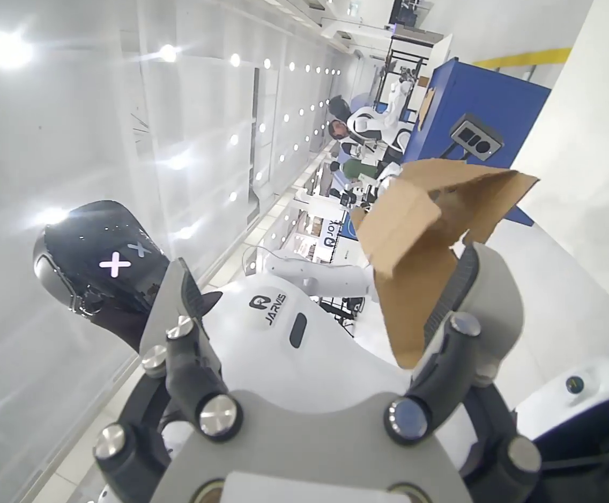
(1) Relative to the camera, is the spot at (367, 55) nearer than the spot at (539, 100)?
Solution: no
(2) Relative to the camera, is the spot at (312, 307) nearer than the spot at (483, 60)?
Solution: yes
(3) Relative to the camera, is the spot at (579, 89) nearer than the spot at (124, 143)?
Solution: yes
